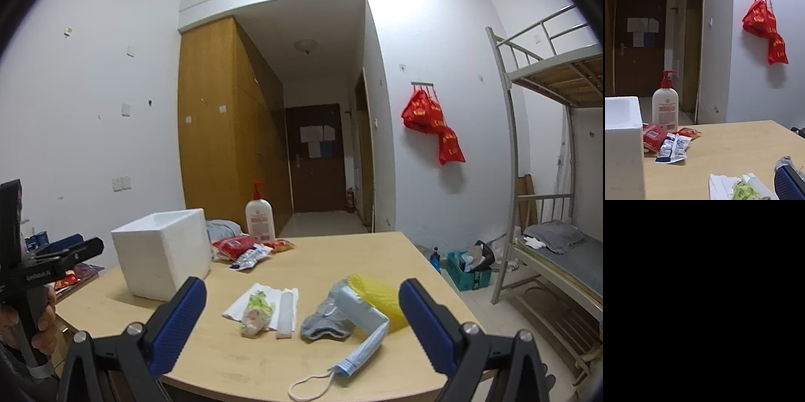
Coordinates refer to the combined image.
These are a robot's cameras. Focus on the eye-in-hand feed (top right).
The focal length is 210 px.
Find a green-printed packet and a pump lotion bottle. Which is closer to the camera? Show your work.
Green-printed packet: pixel (747, 199), depth: about 31.9 cm
Pump lotion bottle: pixel (665, 107), depth: about 62.2 cm
Compare the depths: 31.9 < 62.2
Closer to the camera: green-printed packet
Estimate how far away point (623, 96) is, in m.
4.263
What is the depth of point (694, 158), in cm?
51.8
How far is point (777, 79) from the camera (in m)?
1.975
